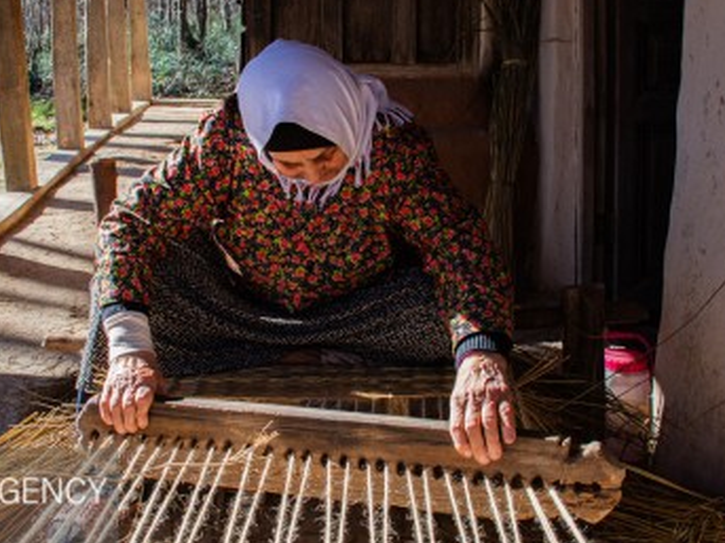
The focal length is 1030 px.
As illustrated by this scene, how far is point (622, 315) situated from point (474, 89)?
1.45 metres

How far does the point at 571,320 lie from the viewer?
8.22ft

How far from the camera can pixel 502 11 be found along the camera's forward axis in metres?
3.59

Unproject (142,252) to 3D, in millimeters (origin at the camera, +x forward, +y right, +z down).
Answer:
(2214, -478, -41)

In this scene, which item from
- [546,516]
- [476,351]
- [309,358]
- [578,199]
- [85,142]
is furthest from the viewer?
[85,142]

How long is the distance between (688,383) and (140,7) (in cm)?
889

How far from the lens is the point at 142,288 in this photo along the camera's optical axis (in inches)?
85.4

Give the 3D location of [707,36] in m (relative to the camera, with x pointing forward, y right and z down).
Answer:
(2.32, 0.76, -0.52)

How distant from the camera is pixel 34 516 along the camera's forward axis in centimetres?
213

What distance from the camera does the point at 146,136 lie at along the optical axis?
8.56m

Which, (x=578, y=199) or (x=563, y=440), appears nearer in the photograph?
(x=563, y=440)

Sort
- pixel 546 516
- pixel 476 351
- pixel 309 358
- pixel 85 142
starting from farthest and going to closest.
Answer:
pixel 85 142 → pixel 309 358 → pixel 476 351 → pixel 546 516

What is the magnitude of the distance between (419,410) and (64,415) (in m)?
1.00

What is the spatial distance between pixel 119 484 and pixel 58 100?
5758 millimetres

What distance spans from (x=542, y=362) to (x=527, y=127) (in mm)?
1321

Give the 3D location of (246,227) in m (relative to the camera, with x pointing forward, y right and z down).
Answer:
(2.37, -0.27, -0.10)

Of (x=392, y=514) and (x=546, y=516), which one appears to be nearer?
(x=546, y=516)

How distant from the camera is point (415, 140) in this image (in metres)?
2.32

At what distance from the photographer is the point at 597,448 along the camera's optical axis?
1632 mm

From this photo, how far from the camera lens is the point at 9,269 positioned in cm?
429

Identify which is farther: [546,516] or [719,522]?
[719,522]

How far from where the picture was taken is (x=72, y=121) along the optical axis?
7.13m

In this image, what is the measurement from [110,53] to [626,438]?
771 cm
